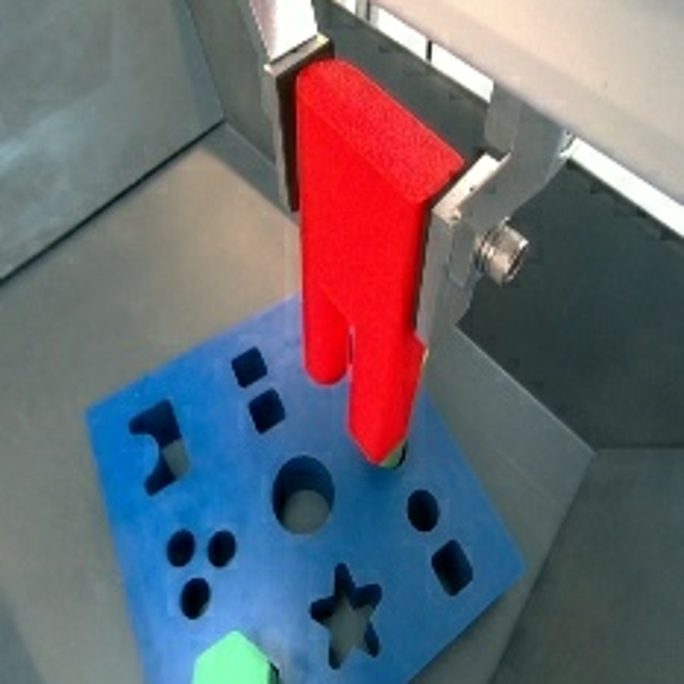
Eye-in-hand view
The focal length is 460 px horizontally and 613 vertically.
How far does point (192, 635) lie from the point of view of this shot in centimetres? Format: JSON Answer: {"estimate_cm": 27.5}
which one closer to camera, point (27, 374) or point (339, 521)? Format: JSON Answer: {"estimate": "point (339, 521)"}
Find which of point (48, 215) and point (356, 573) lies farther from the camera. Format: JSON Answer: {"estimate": "point (48, 215)"}
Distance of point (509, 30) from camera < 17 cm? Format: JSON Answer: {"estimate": true}
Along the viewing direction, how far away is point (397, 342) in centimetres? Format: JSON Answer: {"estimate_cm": 13.3}
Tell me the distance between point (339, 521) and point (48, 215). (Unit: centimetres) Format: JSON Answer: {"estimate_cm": 38.1}
